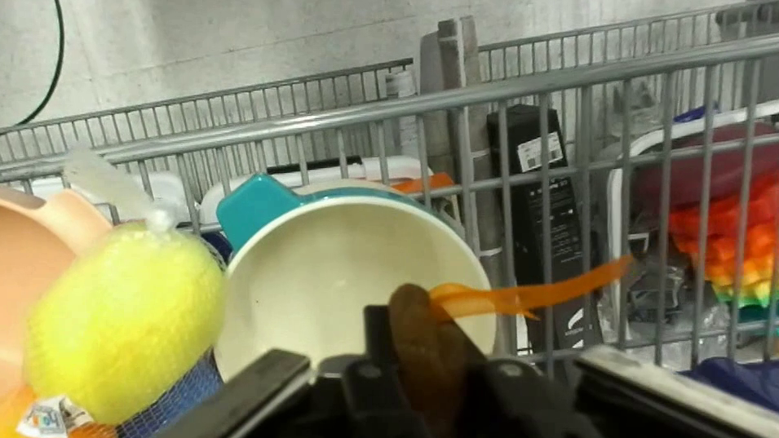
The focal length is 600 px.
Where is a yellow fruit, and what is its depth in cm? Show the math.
Location: (127, 316)
Edge pixels: (44, 397), (205, 247)
Apparent size = √((205 − 44)² + (397 − 247)²) = 220 px
Actual size ≈ 8.0 cm
Distance = focal length × actual size / apparent size = 600 × 8.0 / 220 = 21.8 cm
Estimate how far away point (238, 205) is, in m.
0.259
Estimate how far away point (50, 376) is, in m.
0.214
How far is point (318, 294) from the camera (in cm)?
29.5
